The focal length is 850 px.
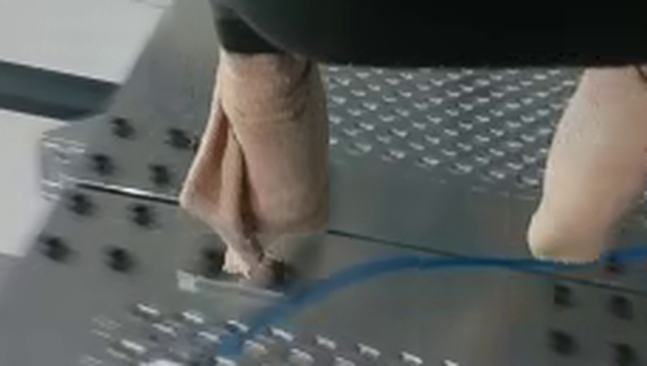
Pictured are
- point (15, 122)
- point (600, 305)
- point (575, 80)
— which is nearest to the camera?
point (600, 305)

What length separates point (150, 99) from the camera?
1.632ft

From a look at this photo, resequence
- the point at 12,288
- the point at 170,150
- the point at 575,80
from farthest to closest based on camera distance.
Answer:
the point at 575,80, the point at 170,150, the point at 12,288

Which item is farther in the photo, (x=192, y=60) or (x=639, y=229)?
(x=192, y=60)

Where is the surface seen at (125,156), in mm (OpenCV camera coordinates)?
(-104, -14, 460)

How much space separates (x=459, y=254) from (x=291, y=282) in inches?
3.59

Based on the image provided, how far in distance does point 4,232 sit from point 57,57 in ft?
1.358

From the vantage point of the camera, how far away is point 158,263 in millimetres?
412

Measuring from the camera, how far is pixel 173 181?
45.0 cm

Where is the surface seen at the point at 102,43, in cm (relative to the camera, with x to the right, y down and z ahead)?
(-41.4, -26.3, 164.4)

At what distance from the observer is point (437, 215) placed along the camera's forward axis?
18.04 inches

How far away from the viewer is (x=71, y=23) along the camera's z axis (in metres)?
1.678

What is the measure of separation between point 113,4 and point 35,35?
0.587ft

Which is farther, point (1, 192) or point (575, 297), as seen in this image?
point (1, 192)

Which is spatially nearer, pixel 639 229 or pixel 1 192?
pixel 639 229

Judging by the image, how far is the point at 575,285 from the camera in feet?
1.420

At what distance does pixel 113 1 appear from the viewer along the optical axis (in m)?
1.752

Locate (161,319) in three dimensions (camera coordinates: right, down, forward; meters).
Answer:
(-0.071, 0.060, 0.389)

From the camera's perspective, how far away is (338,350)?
388mm

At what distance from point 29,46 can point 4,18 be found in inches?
4.10

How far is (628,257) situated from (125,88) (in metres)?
0.298

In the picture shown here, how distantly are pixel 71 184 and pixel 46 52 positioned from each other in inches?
48.97

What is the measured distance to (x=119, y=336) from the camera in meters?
0.379
